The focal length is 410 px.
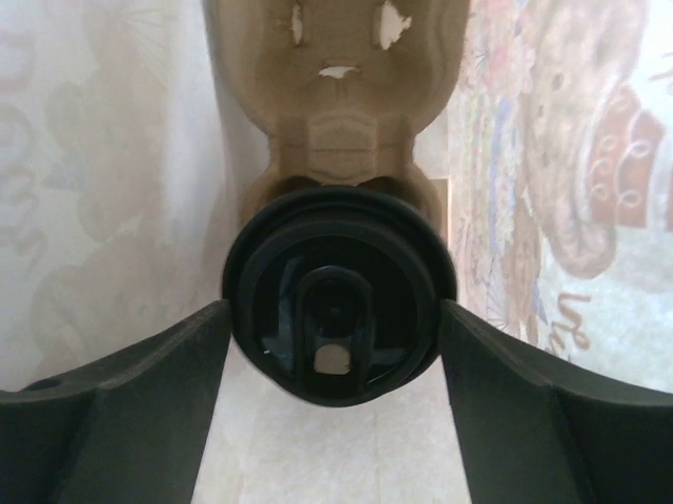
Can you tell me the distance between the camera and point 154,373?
0.288 ft

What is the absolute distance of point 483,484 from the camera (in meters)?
0.102

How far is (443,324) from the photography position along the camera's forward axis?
13.9 cm

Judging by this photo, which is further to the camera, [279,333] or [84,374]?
[279,333]

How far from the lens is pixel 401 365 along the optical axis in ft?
0.482

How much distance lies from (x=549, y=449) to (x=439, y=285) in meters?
0.077

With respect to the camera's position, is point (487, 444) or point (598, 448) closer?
point (598, 448)

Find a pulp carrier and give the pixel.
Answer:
(337, 126)

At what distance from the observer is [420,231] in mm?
140

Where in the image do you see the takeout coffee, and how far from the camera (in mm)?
(339, 326), 144 mm

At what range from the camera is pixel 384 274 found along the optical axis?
0.457ft

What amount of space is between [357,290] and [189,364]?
5.7cm

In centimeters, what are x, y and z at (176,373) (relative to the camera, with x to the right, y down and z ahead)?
(-3.9, 2.8, 10.0)

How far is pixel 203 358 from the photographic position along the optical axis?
0.119 meters

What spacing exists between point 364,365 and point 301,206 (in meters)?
0.060

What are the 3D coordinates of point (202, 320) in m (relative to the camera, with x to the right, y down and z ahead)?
(-0.040, 0.019, 0.122)

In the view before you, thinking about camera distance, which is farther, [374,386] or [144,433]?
[374,386]

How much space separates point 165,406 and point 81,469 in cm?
3.0

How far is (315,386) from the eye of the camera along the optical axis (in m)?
0.150
